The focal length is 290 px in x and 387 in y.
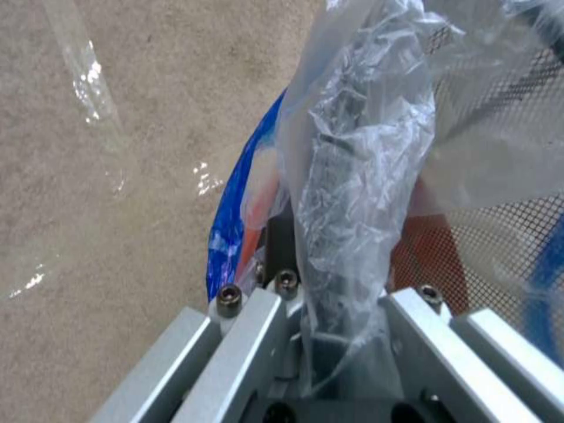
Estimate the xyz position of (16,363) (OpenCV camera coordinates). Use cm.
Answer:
(-29.9, 12.9, 31.9)

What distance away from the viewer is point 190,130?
46.9 cm

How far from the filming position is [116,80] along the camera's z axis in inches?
17.65

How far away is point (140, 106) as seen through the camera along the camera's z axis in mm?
451

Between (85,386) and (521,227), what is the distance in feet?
1.454

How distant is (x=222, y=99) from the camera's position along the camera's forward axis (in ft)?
1.664

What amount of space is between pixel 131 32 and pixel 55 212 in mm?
255

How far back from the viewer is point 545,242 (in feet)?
0.619

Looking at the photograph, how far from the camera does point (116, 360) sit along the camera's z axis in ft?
1.152

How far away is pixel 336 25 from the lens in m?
0.115

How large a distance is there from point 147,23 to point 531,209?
0.559 meters

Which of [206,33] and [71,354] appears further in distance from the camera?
[206,33]

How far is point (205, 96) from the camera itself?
0.496 m

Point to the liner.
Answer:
(353,177)

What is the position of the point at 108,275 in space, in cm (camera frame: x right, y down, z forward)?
(-22.8, 6.4, 37.3)

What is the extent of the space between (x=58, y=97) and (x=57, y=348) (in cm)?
26.4

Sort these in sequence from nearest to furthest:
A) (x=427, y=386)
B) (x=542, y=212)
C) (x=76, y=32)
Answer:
(x=427, y=386) → (x=542, y=212) → (x=76, y=32)

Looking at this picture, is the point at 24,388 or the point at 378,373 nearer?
the point at 378,373
